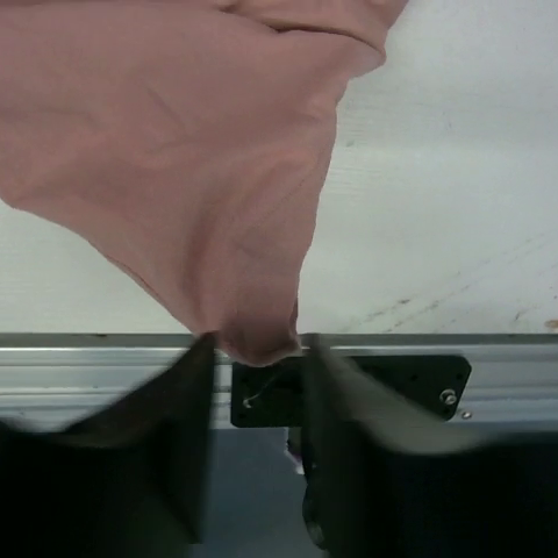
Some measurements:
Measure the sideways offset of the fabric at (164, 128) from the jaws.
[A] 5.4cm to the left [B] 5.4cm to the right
A
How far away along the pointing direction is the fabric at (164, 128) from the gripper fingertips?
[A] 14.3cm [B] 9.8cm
A
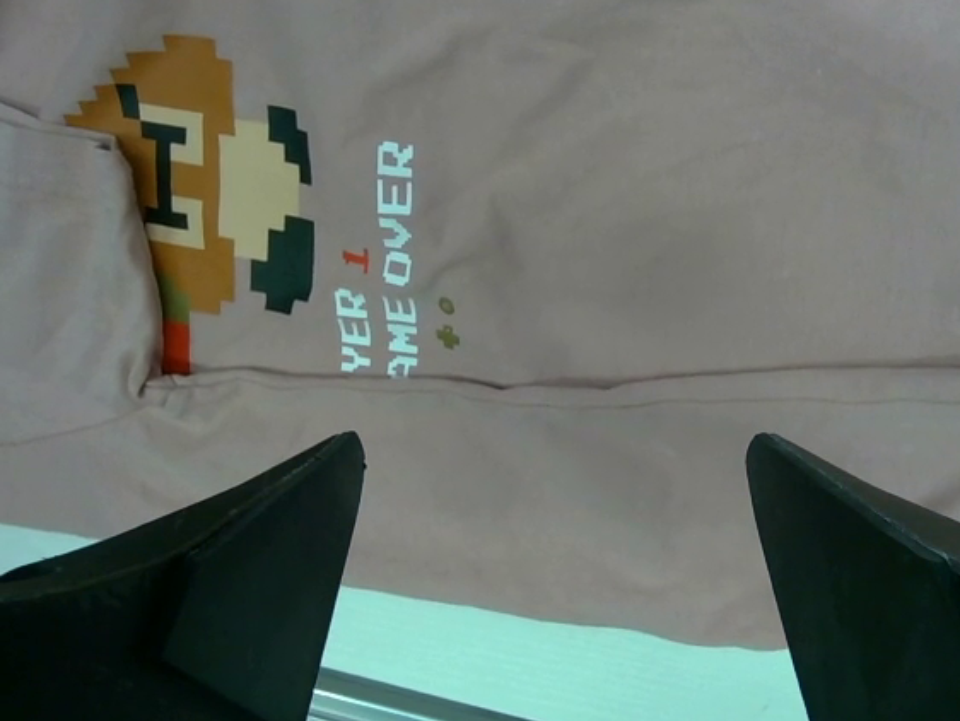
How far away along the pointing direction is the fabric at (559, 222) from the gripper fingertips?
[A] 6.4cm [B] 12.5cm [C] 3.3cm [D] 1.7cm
B
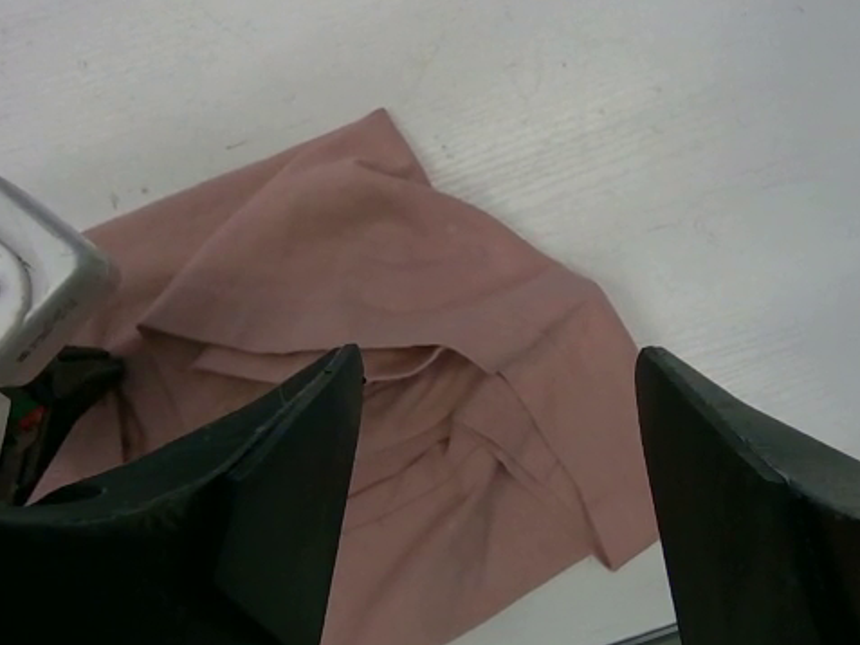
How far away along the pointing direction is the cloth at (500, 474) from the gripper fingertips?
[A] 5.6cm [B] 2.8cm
A
